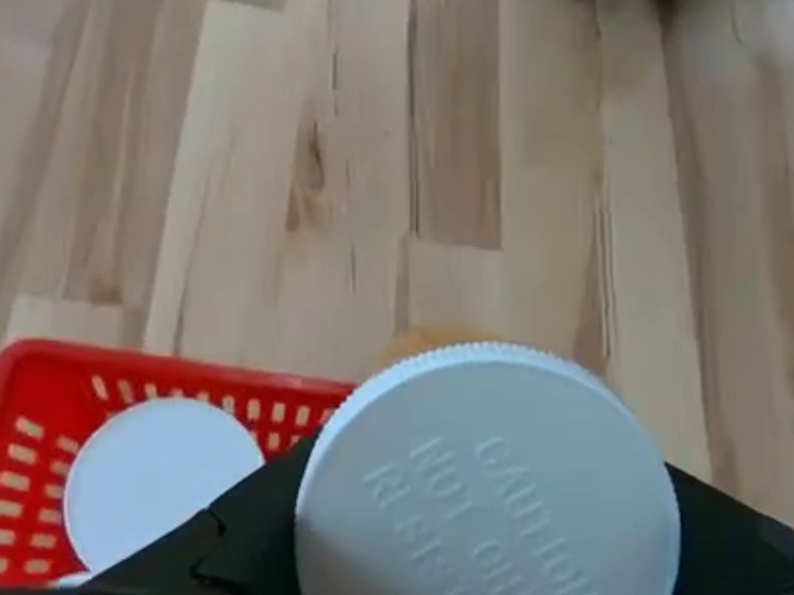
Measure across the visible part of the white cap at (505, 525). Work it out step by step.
Actual size ≈ 4.5 cm
Opposite edges: (297, 525), (677, 525)
Apparent size = 677 − 297 = 380 px
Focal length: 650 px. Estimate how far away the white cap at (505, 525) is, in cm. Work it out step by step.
Depth = focal length × actual size / apparent size = 650 × 4.5 / 380 = 7.7 cm
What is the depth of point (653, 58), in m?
0.32
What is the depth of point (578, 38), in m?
0.31
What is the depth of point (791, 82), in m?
0.34
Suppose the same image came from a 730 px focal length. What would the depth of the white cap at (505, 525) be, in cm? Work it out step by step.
Depth = focal length × actual size / apparent size = 730 × 4.5 / 380 = 8.6 cm
